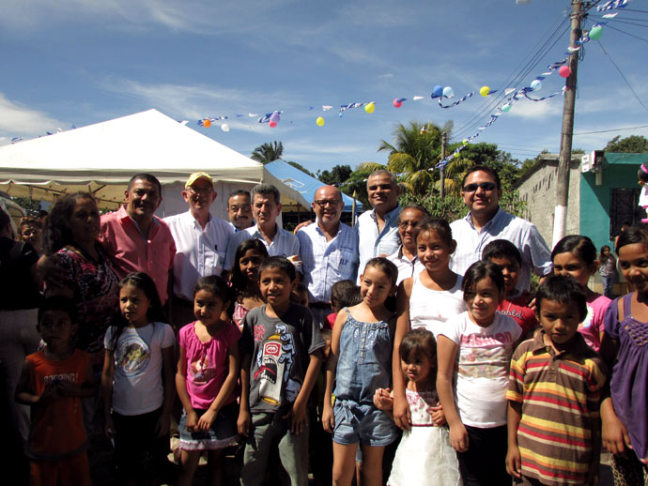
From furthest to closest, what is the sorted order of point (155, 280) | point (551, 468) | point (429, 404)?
point (155, 280)
point (429, 404)
point (551, 468)

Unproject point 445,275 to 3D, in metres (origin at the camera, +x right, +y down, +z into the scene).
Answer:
(0.75, 0.20, 2.51)

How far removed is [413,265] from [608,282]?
1017 cm

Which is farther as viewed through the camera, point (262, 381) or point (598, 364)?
point (262, 381)

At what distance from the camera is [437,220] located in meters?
2.51

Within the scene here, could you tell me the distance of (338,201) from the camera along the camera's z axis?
3.48 metres

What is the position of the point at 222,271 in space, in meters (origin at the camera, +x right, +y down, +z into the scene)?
(-0.87, 0.24, 3.47)

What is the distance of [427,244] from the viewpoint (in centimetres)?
245

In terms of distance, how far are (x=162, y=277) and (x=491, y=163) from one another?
38.3 metres

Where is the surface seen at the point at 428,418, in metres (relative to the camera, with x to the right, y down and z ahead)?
(0.59, 1.00, 2.30)

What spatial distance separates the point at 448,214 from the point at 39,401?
42.5 ft

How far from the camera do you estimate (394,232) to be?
332 cm

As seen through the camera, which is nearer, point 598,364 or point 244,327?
point 598,364

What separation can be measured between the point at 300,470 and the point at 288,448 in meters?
0.15

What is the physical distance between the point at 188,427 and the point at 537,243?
2.66 metres

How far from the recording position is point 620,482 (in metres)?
2.16

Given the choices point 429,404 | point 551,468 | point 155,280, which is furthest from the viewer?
point 155,280

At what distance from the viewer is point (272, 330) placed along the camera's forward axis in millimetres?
2533

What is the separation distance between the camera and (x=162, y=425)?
2592mm

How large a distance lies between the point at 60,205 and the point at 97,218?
0.24 m

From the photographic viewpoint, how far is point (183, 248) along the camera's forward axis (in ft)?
11.4

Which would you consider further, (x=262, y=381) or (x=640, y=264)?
(x=262, y=381)

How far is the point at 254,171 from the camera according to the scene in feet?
20.2
